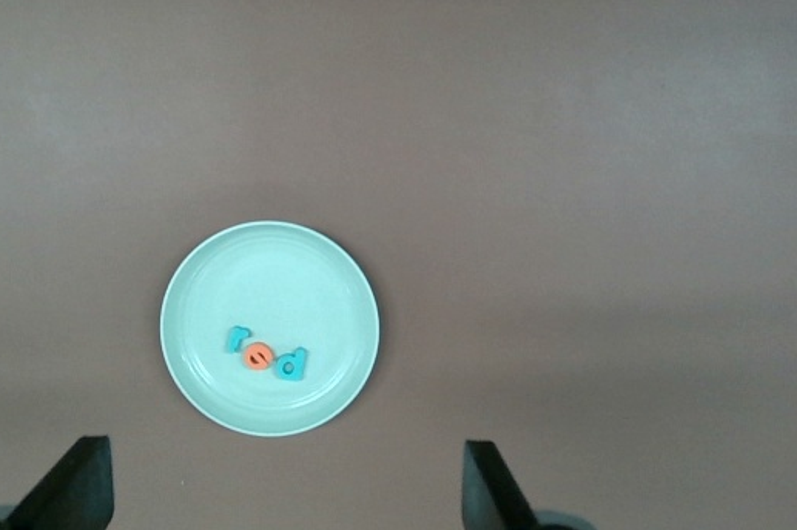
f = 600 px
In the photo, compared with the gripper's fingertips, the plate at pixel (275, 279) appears higher.
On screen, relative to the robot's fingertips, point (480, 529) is lower.
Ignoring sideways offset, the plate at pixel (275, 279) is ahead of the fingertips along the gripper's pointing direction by 39.2cm.
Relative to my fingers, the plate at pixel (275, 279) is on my left.
